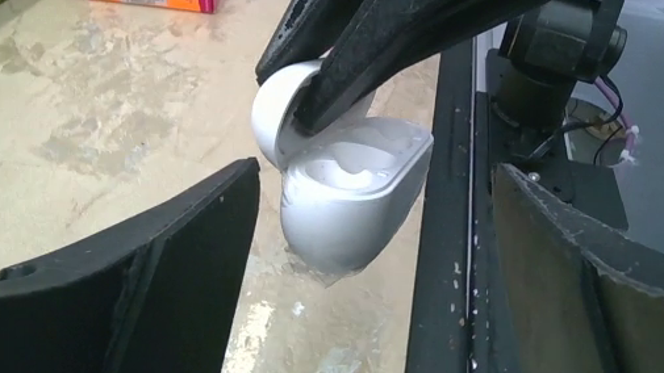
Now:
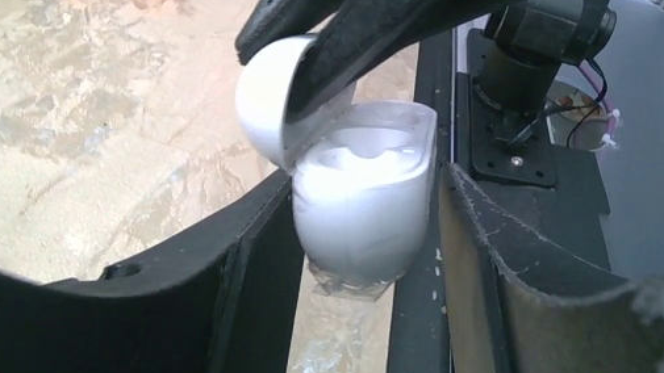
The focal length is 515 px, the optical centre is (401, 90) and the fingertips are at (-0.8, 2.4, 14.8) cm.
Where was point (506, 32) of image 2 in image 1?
[519, 51]
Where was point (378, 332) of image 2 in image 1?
[395, 343]
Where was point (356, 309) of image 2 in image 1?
[376, 319]
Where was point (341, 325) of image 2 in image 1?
[361, 333]
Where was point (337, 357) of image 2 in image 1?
[356, 365]
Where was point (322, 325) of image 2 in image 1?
[343, 333]
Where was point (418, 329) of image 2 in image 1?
[436, 340]
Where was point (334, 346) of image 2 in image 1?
[354, 354]
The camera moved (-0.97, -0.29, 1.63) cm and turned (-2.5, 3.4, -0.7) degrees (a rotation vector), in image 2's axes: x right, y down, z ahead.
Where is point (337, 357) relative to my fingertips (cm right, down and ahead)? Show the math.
In image 1: (356, 365)
Lens distortion: small
With the camera's turn undone = (356, 365) rotated by (2.5, -3.4, 0.7) degrees = (323, 338)
Parallax in y = 338 - 357 = -19 px
Pixels from centre = 338 - 90 = 248 px
Depth = (focal length * move down - pixels from centre * move ahead) / parallax = (515 * (-0.29) - 248 * 1.63) / (-19) = (-149.35 - 404.24) / (-19) = -553.59 / (-19) = 29.1 cm
Right of the camera ≈ -3.7 cm
Down from the camera ≈ 15.3 cm
Offset = (right, down, depth) - fingertips = (-3.7, 15.3, 29.1) - (-0.8, 2.4, 14.8) = (-2.9, 12.9, 14.3) cm
Would the fingertips close on that exact spot? no
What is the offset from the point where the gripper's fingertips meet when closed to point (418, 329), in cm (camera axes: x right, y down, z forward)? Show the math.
In image 1: (436, 340)
Lens distortion: small
With the camera's turn undone = (436, 340) rotated by (2.5, -3.4, 0.7) degrees = (402, 313)
Parallax in x = 402 - 418 = -16 px
Pixels from centre = 402 - 401 = 1 px
Depth = (focal length * move right - pixels from centre * move ahead) / parallax = (515 * (-0.97) - 1 * 1.63) / (-16) = (-499.55 - 1.63) / (-16) = -501.18 / (-16) = 31.3 cm
Right of the camera = (x - centre x) * depth / focal length = (418 - 401) * 31.3 / 515 = 1.0 cm
Down from the camera = (y - centre y) * depth / focal length = (329 - 90) * 31.3 / 515 = 14.5 cm
Offset = (right, down, depth) - fingertips = (1.0, 14.5, 31.3) - (-0.8, 2.4, 14.8) = (1.8, 12.1, 16.5) cm
Would the fingertips close on that exact spot? no
